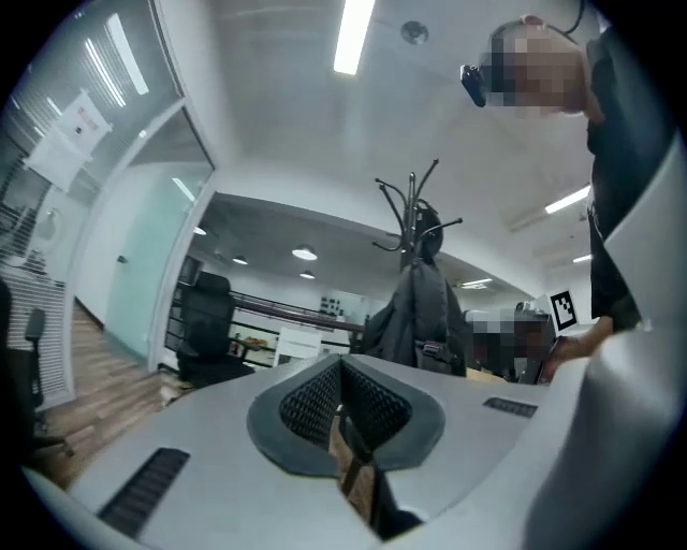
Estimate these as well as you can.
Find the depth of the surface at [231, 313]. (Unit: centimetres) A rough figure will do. About 134 cm from the camera.
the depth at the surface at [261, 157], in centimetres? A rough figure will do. About 186 cm from the camera.
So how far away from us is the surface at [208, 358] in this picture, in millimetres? About 1050 mm.
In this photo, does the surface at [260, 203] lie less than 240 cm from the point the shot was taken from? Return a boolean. True
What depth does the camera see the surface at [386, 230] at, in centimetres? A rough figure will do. Depth: 207 cm.
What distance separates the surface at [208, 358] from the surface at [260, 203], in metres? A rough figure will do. It comes to 1.75 m.
